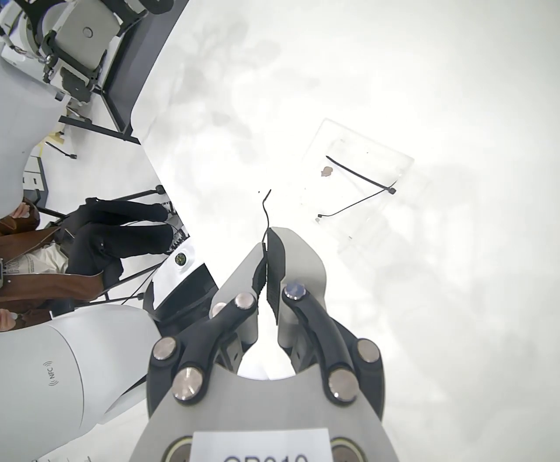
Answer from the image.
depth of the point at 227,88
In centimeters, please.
Approx. 31.1cm
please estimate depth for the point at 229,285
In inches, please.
Approx. 3.7in
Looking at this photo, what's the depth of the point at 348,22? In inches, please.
Approx. 8.8in
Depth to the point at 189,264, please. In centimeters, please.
Approx. 67.5cm
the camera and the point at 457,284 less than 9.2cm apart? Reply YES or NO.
NO
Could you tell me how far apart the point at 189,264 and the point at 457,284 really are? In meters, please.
Approx. 0.667m
